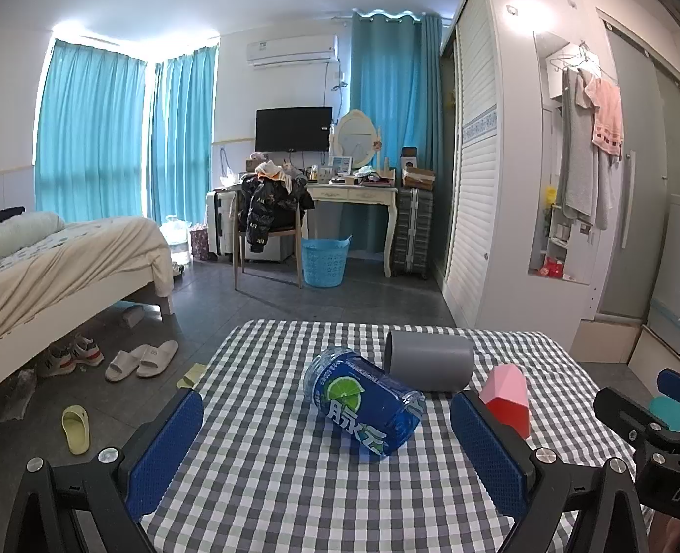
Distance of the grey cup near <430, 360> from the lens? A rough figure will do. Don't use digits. thirty-one centimetres
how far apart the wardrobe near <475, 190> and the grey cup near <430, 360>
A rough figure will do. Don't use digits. one hundred forty-one centimetres
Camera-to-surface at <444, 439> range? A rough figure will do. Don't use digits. twenty-six centimetres
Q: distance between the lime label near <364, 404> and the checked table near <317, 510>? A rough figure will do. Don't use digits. ten centimetres
